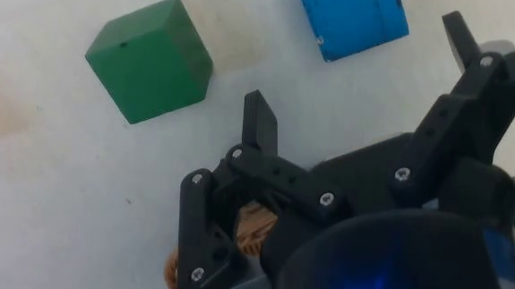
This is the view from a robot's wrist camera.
For the green cube located at (148, 55) to get to the wicker basket located at (255, 223), it must be dragged across the image to the right.
Considering only the image's vertical axis, the way the wicker basket located at (255, 223) lies from the green cube located at (148, 55) is down.
